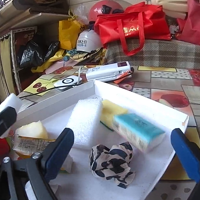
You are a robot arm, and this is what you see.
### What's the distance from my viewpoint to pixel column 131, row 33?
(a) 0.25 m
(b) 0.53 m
b

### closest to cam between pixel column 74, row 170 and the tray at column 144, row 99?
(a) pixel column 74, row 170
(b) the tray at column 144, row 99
a

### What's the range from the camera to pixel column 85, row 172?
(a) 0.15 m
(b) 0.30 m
a

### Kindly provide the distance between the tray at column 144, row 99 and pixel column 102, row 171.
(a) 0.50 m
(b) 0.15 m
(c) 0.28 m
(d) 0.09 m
b

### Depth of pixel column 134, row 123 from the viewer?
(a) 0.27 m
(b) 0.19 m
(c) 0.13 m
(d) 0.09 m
b

